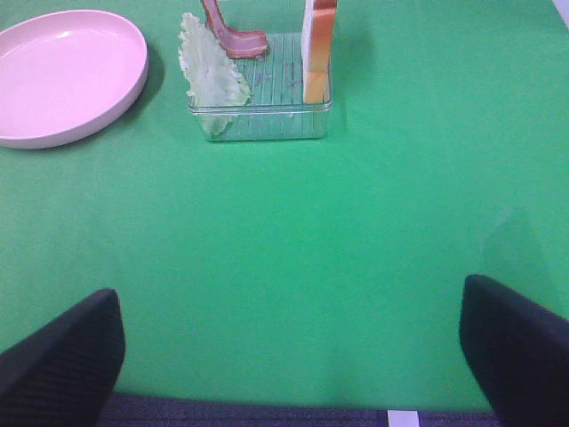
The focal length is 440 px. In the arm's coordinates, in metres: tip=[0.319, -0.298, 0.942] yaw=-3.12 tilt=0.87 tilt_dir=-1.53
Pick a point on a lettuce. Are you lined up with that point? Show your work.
Lettuce: at (218, 84)
Going straight down, the gripper lands at: (282, 392)
Error right in the picture: about -0.066 m
Error up in the picture: about 0.291 m
Picture right, in the arm's axes = (cos(yaw), sin(yaw)) = (cos(-3.12), sin(-3.12)) = (-1.000, -0.022)
Picture up, in the arm's axes = (-sin(yaw), cos(yaw)) = (0.022, -1.000)
Move = error right * picture right + error up * picture up = -0.066 * (-1.000, -0.022) + 0.291 * (0.022, -1.000) = (0.072, -0.290) m
Goal = tip + move = (0.319, -0.298) + (0.072, -0.290) = (0.391, -0.588) m
Distance to move = sqrt(0.072^2 + (-0.290)^2) = 0.299 m
Lined up (within 0.02 m)? 0.299 >= 0.02, so no
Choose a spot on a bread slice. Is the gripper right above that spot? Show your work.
Bread slice: at (311, 75)
Going straight down, the gripper lands at: (282, 392)
Error right in the picture: about 0.024 m
Error up in the picture: about 0.249 m
Picture right, in the arm's axes = (cos(yaw), sin(yaw)) = (cos(-3.12), sin(-3.12)) = (-1.000, -0.022)
Picture up, in the arm's axes = (-sin(yaw), cos(yaw)) = (0.022, -1.000)
Move = error right * picture right + error up * picture up = 0.024 * (-1.000, -0.022) + 0.249 * (0.022, -1.000) = (-0.019, -0.250) m
Goal = tip + move = (0.319, -0.298) + (-0.019, -0.250) = (0.300, -0.548) m
Distance to move = sqrt((-0.019)^2 + (-0.250)^2) = 0.251 m
Lined up (within 0.02 m)? 0.251 >= 0.02, so no
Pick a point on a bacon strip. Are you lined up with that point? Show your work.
Bacon strip: at (240, 44)
Going straight down, the gripper lands at: (282, 392)
Error right in the picture: about -0.048 m
Error up in the picture: about 0.369 m
Picture right, in the arm's axes = (cos(yaw), sin(yaw)) = (cos(-3.12), sin(-3.12)) = (-1.000, -0.022)
Picture up, in the arm's axes = (-sin(yaw), cos(yaw)) = (0.022, -1.000)
Move = error right * picture right + error up * picture up = -0.048 * (-1.000, -0.022) + 0.369 * (0.022, -1.000) = (0.056, -0.368) m
Goal = tip + move = (0.319, -0.298) + (0.056, -0.368) = (0.375, -0.666) m
Distance to move = sqrt(0.056^2 + (-0.368)^2) = 0.372 m
Lined up (within 0.02 m)? 0.372 >= 0.02, so no
